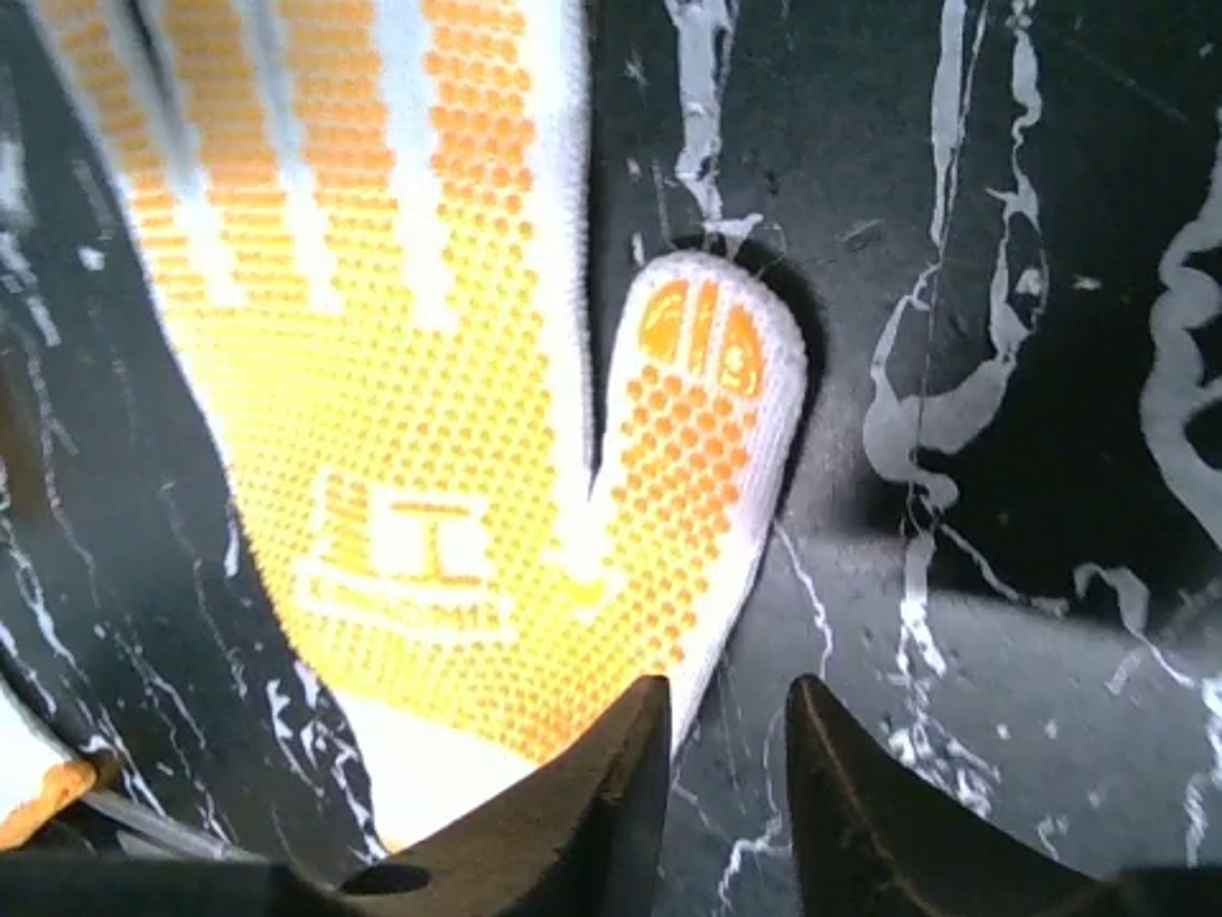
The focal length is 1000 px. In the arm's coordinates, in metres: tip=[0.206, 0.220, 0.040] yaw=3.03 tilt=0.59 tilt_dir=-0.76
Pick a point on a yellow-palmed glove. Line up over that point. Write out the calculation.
Yellow-palmed glove: pixel (344, 141)
Where the gripper would land: (812, 604)
Gap right in the image ~ -0.082 m
Gap up in the image ~ 0.070 m
Image right, in the arm's axes = (cos(yaw), sin(yaw)) = (cos(3.03), sin(3.03)) = (-0.994, 0.111)
Image up, in the arm's axes = (-sin(yaw), cos(yaw)) = (-0.111, -0.994)
Move = gap right * image right + gap up * image up = -0.082 * (-0.994, 0.111) + 0.070 * (-0.111, -0.994) = (0.074, -0.079) m
New position = tip + move = (0.206, 0.220) + (0.074, -0.079) = (0.280, 0.141) m
Length of the move = sqrt(0.074**2 + (-0.079)**2) = 0.108 m
Lined up before moving (within 0.02 m)? 0.108 >= 0.02, so no
